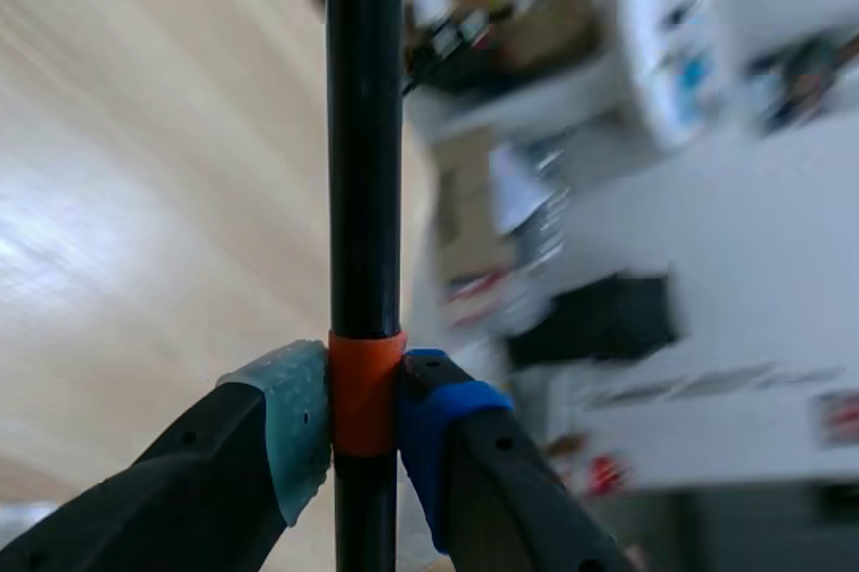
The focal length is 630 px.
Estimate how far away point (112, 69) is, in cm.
32.5
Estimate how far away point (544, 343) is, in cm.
224.9
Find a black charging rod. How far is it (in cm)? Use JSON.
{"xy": [362, 164], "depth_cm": 10.0}
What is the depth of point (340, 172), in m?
0.10
